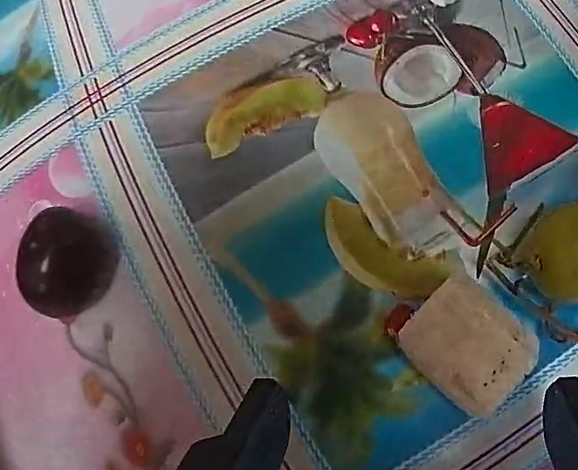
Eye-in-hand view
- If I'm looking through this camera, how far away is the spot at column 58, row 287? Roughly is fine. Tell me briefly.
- Along the camera's viewing axis, the spot at column 58, row 287 is 13 cm out.
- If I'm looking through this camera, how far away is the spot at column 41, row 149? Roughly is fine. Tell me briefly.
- Along the camera's viewing axis, the spot at column 41, row 149 is 16 cm out.
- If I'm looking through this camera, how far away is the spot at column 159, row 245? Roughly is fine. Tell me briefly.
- Along the camera's viewing axis, the spot at column 159, row 245 is 15 cm out.
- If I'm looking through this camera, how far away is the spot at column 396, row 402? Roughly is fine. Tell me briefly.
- Along the camera's viewing axis, the spot at column 396, row 402 is 13 cm out.
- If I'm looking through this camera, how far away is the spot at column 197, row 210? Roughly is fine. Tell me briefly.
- Along the camera's viewing axis, the spot at column 197, row 210 is 15 cm out.
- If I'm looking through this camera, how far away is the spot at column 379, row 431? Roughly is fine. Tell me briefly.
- Along the camera's viewing axis, the spot at column 379, row 431 is 13 cm out.
